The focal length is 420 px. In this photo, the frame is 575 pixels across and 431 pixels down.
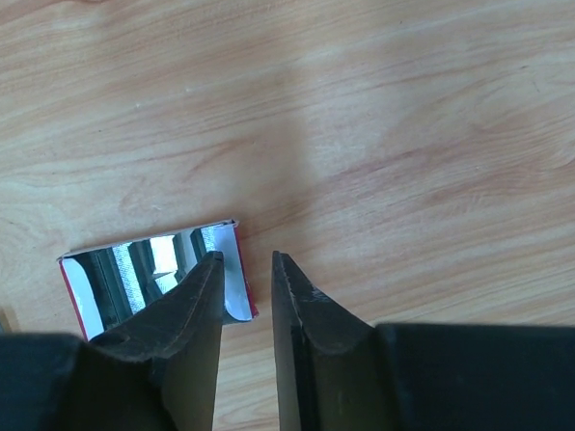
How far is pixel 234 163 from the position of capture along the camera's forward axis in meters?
0.151

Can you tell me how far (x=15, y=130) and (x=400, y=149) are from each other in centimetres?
14.2

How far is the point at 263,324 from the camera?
0.545 ft

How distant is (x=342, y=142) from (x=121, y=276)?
9.7cm

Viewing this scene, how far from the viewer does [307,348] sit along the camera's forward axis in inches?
2.63

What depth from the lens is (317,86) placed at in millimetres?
146

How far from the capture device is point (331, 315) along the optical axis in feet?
0.296

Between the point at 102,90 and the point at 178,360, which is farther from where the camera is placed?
the point at 102,90

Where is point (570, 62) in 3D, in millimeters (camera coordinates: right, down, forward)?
(94, -52, 147)

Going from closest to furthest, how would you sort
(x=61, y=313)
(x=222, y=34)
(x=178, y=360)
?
(x=178, y=360)
(x=222, y=34)
(x=61, y=313)

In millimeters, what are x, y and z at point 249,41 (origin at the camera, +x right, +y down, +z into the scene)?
(-13, -60, 142)

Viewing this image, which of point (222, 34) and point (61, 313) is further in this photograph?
point (61, 313)

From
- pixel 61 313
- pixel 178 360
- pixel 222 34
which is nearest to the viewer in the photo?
pixel 178 360

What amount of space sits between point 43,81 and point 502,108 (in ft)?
0.535

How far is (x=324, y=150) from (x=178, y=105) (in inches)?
2.16

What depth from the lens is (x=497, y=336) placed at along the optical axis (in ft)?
0.119

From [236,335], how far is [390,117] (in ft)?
0.335

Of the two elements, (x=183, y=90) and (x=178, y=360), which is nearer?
(x=178, y=360)

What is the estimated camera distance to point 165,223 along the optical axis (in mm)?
155

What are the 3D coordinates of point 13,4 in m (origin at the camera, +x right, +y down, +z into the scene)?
(-0.097, -0.075, 0.136)

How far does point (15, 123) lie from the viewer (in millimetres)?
145

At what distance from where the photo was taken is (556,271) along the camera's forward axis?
0.164 meters

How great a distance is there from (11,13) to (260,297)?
0.452 feet
